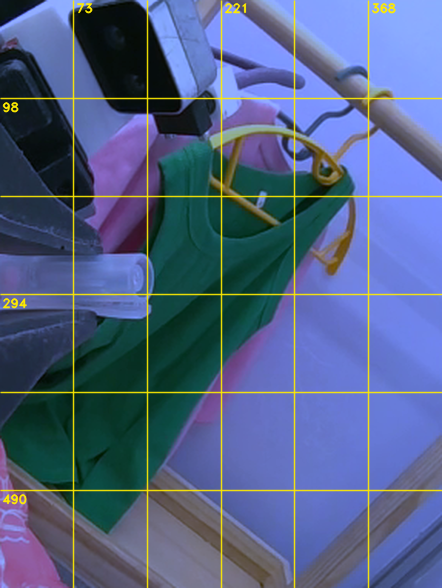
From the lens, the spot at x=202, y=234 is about 566 millimetres away.
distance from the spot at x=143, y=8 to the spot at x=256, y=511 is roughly 837 millimetres
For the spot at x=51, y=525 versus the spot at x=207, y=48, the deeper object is the spot at x=51, y=525.
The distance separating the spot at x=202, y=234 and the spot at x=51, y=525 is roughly 331 millimetres.
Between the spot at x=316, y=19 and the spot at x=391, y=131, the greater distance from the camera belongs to the spot at x=316, y=19.
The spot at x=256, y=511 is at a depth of 911 millimetres.
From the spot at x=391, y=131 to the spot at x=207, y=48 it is 460 millimetres.
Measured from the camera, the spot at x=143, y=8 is 188 millimetres away.
